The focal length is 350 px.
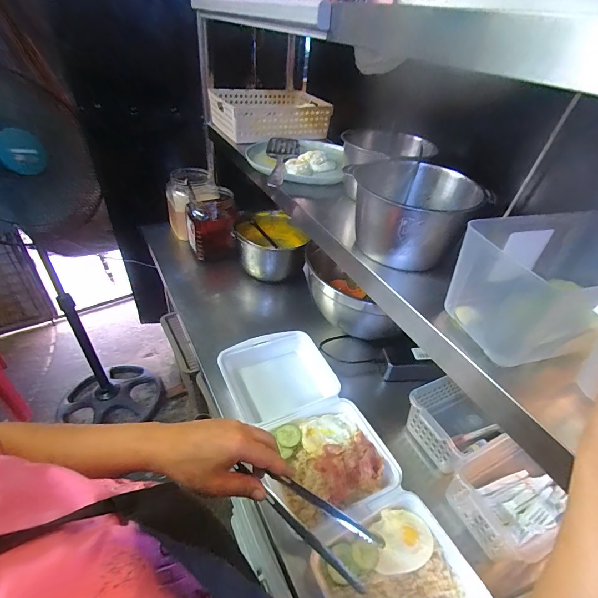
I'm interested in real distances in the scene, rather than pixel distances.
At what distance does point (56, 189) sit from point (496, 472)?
1491 millimetres

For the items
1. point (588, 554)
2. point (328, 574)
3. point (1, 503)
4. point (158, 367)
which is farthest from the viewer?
point (158, 367)

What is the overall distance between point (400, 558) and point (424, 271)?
0.376 metres

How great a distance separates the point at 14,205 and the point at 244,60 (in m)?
0.979

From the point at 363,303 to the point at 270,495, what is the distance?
396 mm

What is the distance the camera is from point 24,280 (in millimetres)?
1585

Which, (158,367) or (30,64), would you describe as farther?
(158,367)

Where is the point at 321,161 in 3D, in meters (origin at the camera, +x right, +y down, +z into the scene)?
(0.048, -0.295, 0.748)

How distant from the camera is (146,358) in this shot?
166.0 cm

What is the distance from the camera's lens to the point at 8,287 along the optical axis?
1576mm

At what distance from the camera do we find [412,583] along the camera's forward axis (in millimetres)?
433

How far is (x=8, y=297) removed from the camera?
1.599 m

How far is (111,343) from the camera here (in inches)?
66.76

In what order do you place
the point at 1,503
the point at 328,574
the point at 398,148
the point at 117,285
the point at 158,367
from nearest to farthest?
the point at 1,503
the point at 328,574
the point at 398,148
the point at 158,367
the point at 117,285

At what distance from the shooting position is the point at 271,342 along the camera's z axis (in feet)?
2.312

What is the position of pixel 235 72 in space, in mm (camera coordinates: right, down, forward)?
(-199, -711, 1096)

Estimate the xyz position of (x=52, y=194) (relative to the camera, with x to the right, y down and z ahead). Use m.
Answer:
(-0.868, -0.367, 1.232)

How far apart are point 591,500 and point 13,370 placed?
6.425 feet

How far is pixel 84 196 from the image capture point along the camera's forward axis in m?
1.270

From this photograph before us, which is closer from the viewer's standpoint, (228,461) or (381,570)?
(228,461)

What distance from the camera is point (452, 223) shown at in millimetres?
436

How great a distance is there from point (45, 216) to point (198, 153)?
0.624 metres

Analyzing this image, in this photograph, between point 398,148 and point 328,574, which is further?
point 398,148
